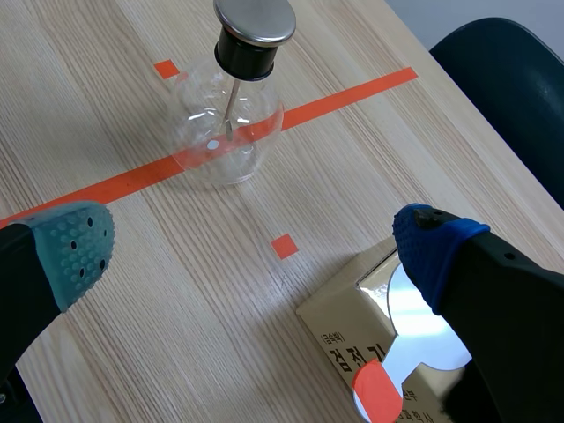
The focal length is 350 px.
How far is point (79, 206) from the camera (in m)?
0.095
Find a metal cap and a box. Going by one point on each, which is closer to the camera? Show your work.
Metal cap: pixel (261, 22), depth: about 19.9 cm
Box: pixel (345, 315), depth: about 22.1 cm
Depths: 19.9 < 22.1
Closer: metal cap
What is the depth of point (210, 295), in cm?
27.3
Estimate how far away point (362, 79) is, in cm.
43.7
